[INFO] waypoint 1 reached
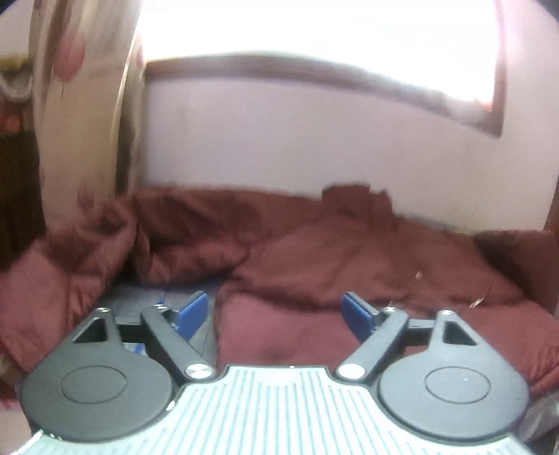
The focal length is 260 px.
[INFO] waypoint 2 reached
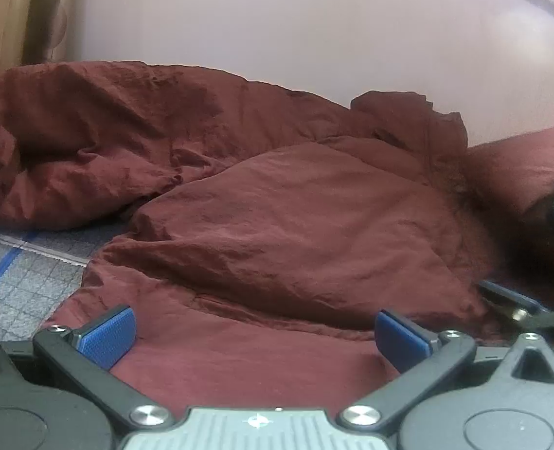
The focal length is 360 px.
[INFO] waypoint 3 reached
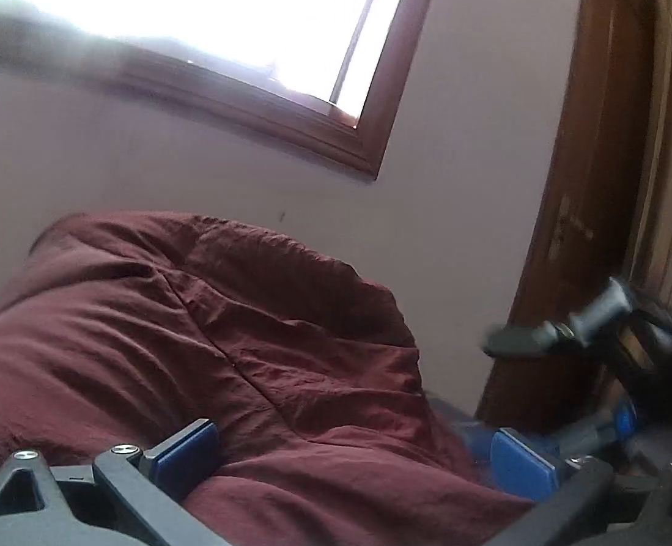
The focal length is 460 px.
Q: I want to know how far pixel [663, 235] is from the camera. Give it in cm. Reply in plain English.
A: In this image, the depth of pixel [663, 235] is roughly 112.1 cm.
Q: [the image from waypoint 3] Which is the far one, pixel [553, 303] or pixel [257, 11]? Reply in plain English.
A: Checking pixel [553, 303] against pixel [257, 11], the farther from the camera turns out to be pixel [553, 303].
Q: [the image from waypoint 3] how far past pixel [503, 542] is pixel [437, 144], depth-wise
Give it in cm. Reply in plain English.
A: From the camera, pixel [437, 144] is more distant than pixel [503, 542] by 75.9 cm.
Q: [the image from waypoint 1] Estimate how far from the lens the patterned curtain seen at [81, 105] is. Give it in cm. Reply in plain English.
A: The scene depth at the patterned curtain seen at [81, 105] is 41.0 cm.
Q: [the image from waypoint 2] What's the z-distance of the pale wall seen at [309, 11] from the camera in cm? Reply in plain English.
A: From where the picture was taken, the pale wall seen at [309, 11] is about 50.9 cm away.
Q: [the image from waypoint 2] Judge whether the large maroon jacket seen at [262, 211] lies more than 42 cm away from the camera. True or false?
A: false
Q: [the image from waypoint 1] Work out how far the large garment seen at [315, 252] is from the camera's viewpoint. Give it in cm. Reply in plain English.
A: The estimated depth of the large garment seen at [315, 252] from the camera is 35.5 cm.
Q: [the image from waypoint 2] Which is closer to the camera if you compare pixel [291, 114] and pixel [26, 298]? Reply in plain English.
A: Of pixel [291, 114] and pixel [26, 298], the shallower in depth is pixel [26, 298].
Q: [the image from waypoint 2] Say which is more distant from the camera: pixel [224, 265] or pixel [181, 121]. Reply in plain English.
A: Between pixel [181, 121] and pixel [224, 265], the one that lies farther from the camera is pixel [181, 121].
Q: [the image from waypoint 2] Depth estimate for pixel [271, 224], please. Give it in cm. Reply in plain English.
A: Looking through the camera, pixel [271, 224] is about 20.7 cm away.
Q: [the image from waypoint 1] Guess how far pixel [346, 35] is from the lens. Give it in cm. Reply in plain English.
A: The distance from the camera to pixel [346, 35] is 54.7 cm.
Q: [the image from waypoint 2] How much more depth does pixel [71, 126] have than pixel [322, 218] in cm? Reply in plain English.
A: Compared with pixel [322, 218], pixel [71, 126] is farther from the lens by 3.4 cm.
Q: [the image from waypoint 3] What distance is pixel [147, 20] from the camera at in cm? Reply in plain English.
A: Along the camera's viewing axis, pixel [147, 20] is 56.5 cm out.
